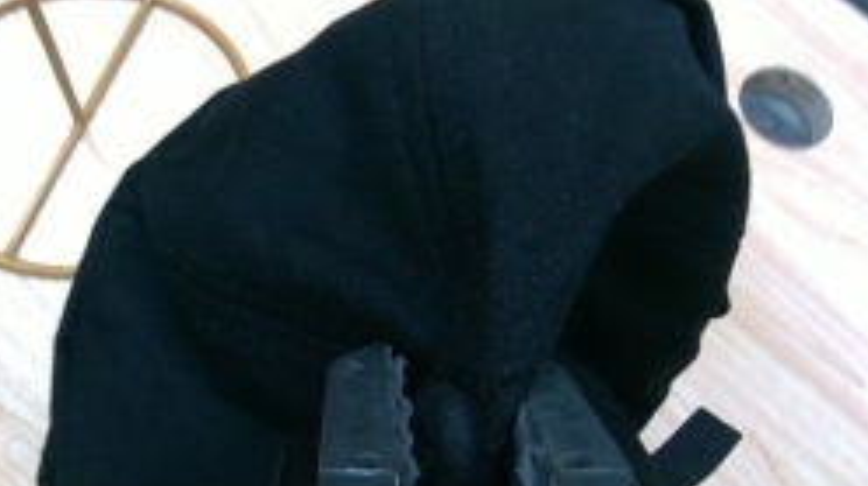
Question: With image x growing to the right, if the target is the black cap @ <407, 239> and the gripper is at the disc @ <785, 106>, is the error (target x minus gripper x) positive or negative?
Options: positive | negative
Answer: negative

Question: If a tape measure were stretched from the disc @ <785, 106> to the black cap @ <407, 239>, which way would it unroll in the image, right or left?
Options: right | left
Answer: left

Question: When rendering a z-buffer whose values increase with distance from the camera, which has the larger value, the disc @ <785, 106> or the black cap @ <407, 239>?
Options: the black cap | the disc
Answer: the disc

